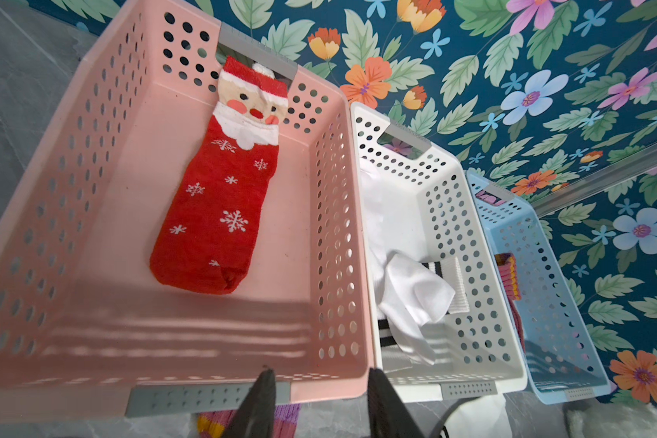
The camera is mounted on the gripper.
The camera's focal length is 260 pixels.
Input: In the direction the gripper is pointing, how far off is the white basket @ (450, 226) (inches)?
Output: 11.6
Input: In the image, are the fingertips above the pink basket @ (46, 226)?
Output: no
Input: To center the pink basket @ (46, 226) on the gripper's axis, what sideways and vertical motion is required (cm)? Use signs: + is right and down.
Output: (-15.6, -2.7)
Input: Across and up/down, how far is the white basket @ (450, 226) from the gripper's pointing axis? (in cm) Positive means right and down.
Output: (18.8, 7.9)
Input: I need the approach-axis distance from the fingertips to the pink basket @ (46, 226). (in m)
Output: 0.069
